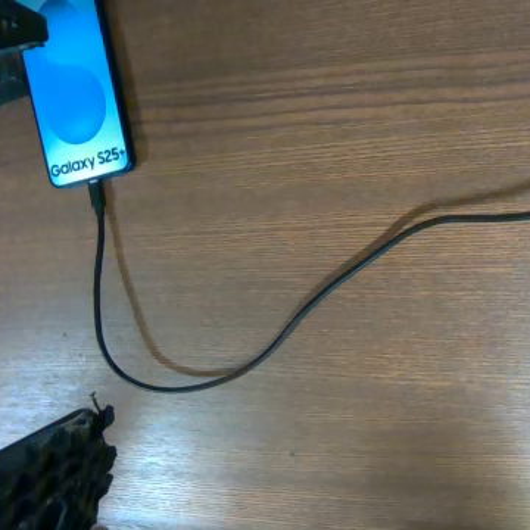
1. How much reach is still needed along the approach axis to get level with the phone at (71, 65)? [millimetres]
302 mm ahead.
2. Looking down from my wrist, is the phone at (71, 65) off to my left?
yes
